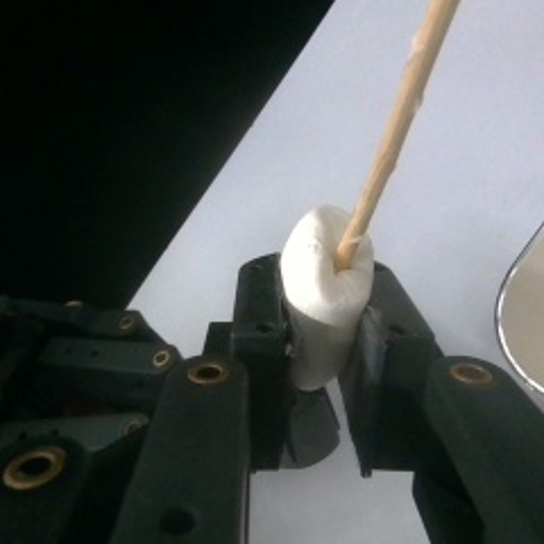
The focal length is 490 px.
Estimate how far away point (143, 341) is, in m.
0.15
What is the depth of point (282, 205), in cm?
32.3
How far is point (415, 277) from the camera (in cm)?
21.0
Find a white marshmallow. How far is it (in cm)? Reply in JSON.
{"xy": [327, 293], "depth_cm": 8.8}
